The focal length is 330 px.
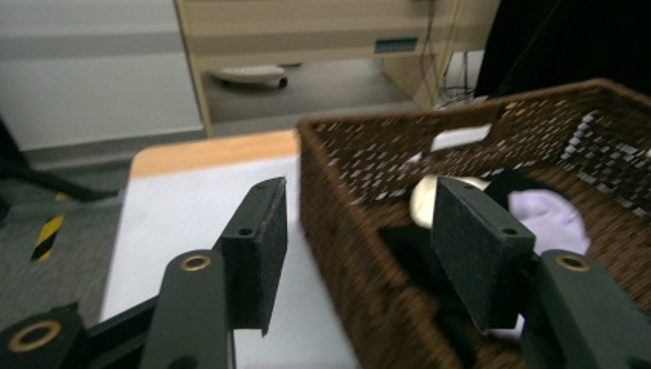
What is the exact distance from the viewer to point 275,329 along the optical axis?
0.903 ft

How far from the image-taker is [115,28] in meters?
1.149

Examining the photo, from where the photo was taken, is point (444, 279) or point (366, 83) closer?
point (444, 279)

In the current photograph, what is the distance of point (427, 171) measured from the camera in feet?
1.210

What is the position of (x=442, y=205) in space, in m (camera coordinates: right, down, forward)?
(0.034, 0.006, 0.096)

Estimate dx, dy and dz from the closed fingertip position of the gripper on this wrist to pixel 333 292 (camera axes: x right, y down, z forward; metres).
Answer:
(-0.002, 0.085, 0.168)

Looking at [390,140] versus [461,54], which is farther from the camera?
[461,54]

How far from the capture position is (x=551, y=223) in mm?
282

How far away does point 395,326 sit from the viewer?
0.180 metres

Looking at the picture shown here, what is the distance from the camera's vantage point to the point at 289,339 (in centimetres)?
27.0

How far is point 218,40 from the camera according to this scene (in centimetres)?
129.3

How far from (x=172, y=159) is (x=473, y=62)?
177.1 cm

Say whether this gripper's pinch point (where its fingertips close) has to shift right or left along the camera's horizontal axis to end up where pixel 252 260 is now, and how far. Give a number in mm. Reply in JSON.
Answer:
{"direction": "left", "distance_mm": 26}

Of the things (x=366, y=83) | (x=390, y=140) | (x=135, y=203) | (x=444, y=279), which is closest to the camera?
(x=444, y=279)

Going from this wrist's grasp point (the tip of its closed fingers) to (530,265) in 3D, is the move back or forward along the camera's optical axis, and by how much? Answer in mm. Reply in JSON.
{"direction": "back", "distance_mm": 41}

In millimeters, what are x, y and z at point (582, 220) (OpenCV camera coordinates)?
(293, 42, 373)

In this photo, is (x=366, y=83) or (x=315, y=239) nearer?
(x=315, y=239)

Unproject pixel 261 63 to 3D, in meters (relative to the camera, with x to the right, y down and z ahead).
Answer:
(-0.264, -0.507, 1.404)

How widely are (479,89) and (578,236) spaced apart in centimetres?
158.4

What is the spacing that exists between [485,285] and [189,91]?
147.8 centimetres

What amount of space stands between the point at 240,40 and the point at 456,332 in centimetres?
134.1

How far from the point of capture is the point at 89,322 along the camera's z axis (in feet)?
2.895

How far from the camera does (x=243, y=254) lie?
72 millimetres

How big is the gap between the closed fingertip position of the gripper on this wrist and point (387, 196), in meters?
0.268

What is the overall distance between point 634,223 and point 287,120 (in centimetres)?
146.9

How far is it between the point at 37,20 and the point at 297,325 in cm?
137.4

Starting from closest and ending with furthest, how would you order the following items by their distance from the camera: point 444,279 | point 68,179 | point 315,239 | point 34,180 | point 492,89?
point 444,279 → point 315,239 → point 34,180 → point 68,179 → point 492,89
